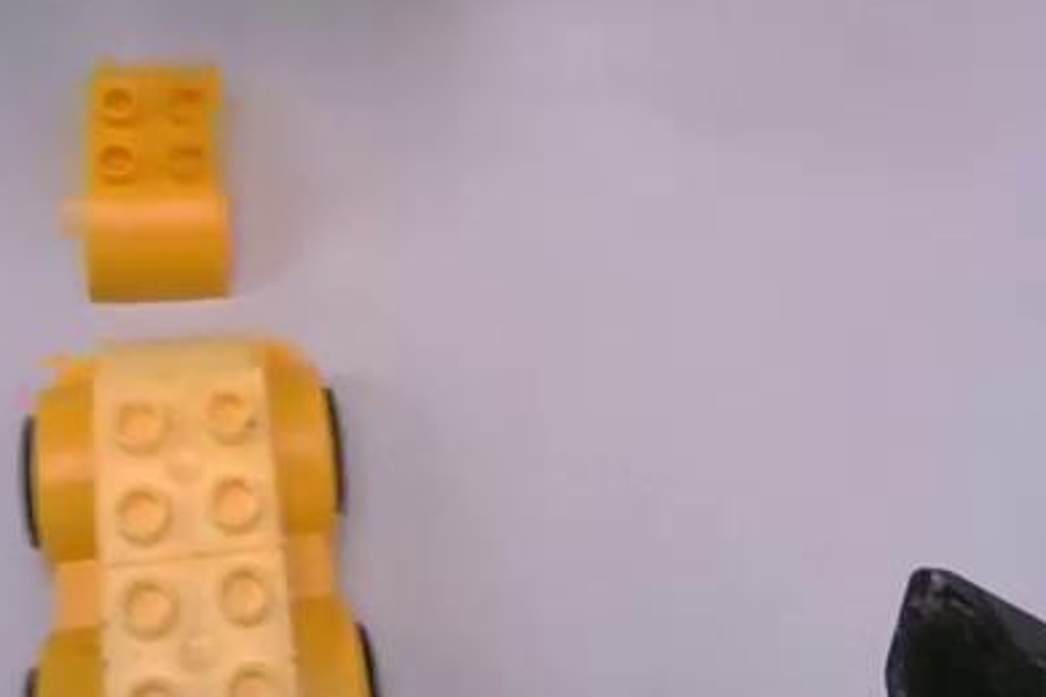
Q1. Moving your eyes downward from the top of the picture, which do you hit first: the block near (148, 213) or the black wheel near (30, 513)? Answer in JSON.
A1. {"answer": "the block"}

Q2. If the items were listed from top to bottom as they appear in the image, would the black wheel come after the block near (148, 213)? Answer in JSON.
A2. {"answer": "yes"}

